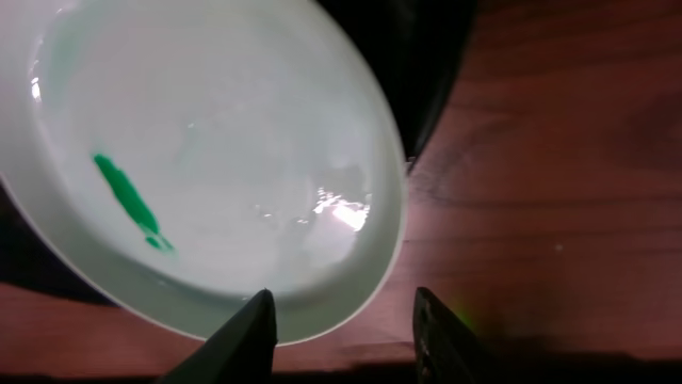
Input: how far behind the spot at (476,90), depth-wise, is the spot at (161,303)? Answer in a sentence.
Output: The distance from the camera to the spot at (161,303) exceeds that to the spot at (476,90) by 5cm.
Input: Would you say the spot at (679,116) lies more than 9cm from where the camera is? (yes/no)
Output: yes
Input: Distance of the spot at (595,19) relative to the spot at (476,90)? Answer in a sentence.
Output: The Euclidean distance from the spot at (476,90) to the spot at (595,19) measures 4cm.
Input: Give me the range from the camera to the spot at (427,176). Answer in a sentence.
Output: From the look of it, the spot at (427,176) is 16cm from the camera.
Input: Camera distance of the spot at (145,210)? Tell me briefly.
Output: The spot at (145,210) sits 17cm from the camera.
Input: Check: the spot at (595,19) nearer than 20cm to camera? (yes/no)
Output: yes
